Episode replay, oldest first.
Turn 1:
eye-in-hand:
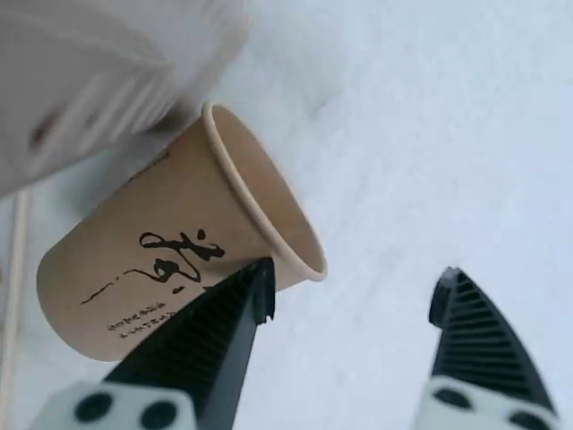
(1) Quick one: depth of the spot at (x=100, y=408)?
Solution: 0.072 meters
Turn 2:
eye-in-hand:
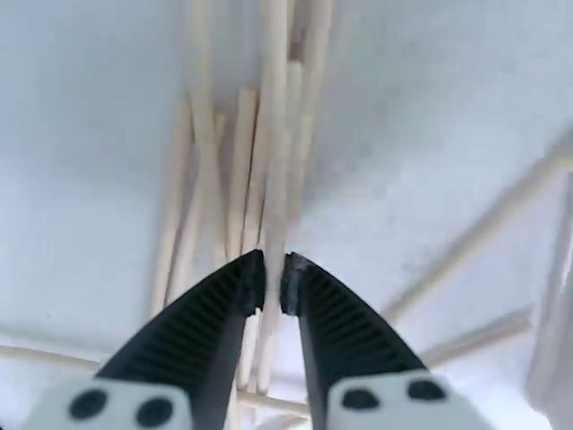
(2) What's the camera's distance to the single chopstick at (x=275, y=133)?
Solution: 0.127 meters
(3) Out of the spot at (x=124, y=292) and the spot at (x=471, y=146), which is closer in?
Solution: the spot at (x=471, y=146)
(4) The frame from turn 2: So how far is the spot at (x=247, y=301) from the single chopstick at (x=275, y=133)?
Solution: 0.052 meters
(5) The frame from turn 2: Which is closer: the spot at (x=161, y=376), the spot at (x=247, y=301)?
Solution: the spot at (x=161, y=376)
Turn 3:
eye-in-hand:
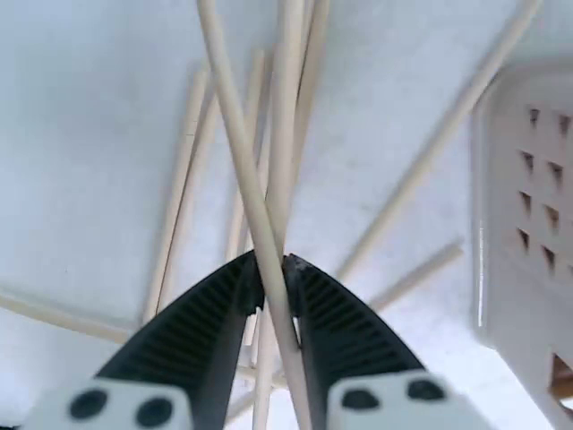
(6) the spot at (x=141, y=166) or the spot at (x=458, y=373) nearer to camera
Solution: the spot at (x=141, y=166)
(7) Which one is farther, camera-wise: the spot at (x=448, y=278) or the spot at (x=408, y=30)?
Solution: the spot at (x=448, y=278)
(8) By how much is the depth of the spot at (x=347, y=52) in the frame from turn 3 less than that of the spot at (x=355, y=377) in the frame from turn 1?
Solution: 0.058 meters
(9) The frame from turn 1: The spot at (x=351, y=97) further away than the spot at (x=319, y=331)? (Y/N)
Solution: N
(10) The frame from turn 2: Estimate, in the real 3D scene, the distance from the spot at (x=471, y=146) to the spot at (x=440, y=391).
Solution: 0.083 meters
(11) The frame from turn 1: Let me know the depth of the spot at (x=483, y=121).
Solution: 0.191 meters
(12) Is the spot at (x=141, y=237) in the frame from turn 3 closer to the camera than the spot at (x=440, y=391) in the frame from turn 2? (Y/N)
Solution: N
